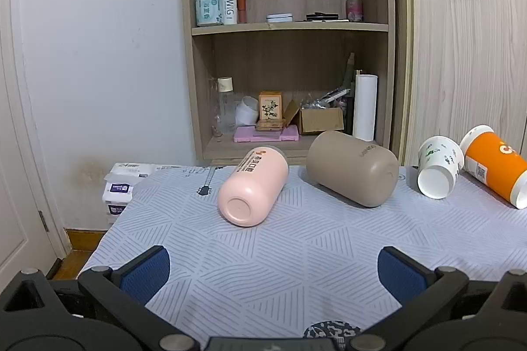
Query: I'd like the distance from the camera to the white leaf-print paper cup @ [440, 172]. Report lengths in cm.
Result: 38.4 cm
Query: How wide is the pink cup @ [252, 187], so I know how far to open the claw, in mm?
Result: 60 mm
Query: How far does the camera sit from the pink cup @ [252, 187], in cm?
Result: 34.1 cm
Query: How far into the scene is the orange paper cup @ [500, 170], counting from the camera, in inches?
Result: 14.8 in
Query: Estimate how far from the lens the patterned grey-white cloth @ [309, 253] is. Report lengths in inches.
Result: 12.5 in
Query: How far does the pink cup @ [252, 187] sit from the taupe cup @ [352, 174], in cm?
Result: 11.9 cm
